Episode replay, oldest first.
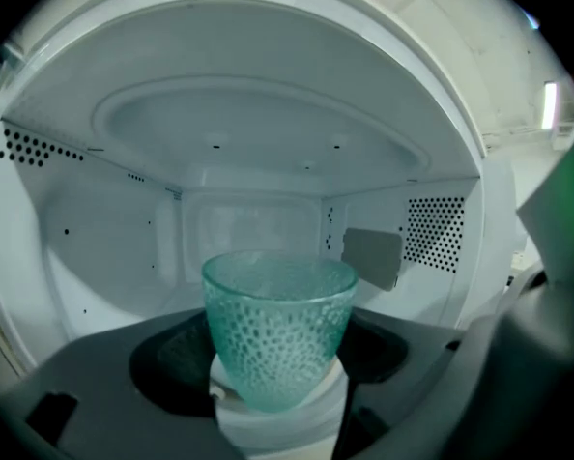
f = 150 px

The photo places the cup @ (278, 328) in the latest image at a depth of five centimetres.
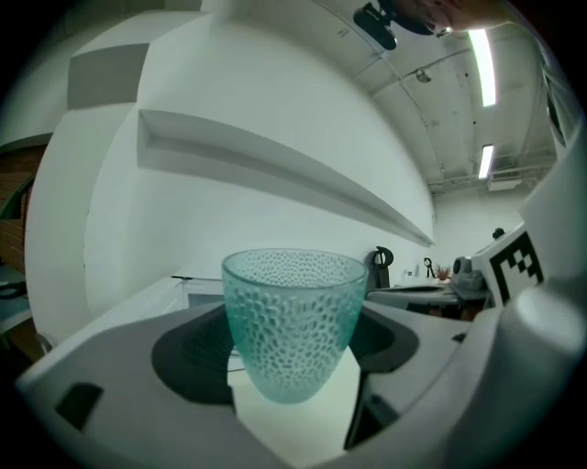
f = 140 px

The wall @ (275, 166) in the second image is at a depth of sixty-two centimetres.
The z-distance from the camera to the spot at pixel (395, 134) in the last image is one hundred thirty-one centimetres.
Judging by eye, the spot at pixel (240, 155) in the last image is fifty-four centimetres from the camera.
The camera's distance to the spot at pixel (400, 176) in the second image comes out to one hundred fifteen centimetres.
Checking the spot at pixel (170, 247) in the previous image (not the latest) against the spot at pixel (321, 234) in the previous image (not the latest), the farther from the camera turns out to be the spot at pixel (321, 234) in the previous image (not the latest).
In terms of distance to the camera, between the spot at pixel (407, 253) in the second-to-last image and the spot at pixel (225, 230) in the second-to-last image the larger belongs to the spot at pixel (225, 230) in the second-to-last image.
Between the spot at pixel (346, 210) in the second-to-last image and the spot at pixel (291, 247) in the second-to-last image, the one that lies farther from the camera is the spot at pixel (291, 247) in the second-to-last image.
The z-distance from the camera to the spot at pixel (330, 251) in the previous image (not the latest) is twenty-seven centimetres.
